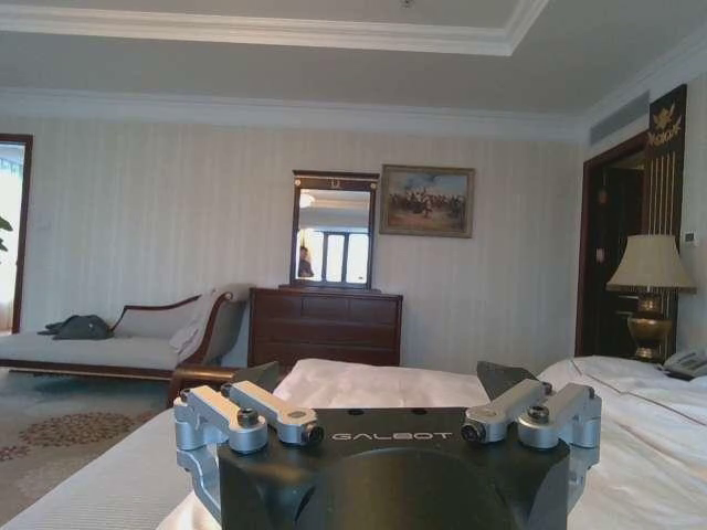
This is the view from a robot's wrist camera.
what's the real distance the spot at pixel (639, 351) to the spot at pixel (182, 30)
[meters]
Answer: 3.281 m
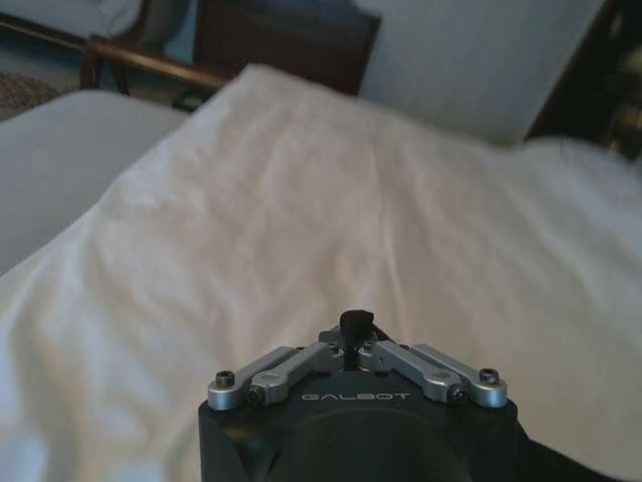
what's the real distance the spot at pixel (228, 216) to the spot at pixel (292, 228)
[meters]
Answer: 0.088 m
